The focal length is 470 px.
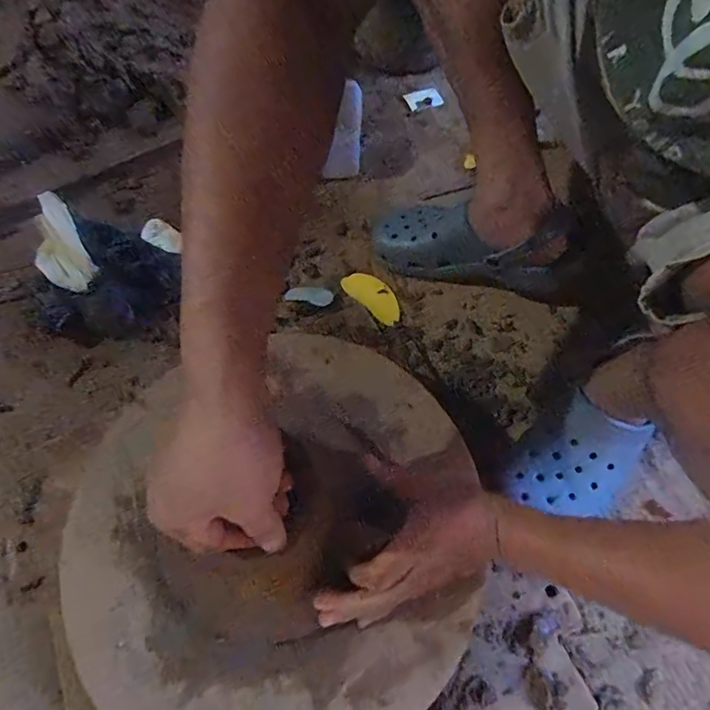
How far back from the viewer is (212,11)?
706mm

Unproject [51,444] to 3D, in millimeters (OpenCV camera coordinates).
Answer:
(-397, 117, 617)

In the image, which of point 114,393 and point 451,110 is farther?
point 451,110

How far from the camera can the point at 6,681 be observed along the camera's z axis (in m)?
0.49

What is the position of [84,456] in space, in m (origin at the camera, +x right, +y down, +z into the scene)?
(-0.354, 0.132, 0.619)

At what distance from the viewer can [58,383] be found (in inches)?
25.18

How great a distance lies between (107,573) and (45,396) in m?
0.31

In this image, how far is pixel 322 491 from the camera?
447mm

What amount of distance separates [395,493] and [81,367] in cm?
47.6

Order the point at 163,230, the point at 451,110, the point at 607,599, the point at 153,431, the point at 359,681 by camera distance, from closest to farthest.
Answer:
the point at 607,599
the point at 359,681
the point at 153,431
the point at 163,230
the point at 451,110

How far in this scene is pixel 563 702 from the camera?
1.529 ft

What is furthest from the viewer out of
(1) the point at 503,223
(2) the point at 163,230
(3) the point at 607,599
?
(2) the point at 163,230

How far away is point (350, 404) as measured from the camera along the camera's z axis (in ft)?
1.70

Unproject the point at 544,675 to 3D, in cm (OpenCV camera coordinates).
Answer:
(19.0, 32.2, 47.5)

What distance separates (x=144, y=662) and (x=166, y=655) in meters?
0.02

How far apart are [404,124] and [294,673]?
31.98 inches

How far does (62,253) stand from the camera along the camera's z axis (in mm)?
650

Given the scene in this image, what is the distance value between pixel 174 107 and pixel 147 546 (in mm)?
747

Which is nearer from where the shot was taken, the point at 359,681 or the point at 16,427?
the point at 359,681

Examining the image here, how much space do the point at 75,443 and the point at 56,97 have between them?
53.7cm

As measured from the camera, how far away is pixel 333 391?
0.52 metres

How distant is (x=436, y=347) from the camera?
643 mm

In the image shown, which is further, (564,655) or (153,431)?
(153,431)
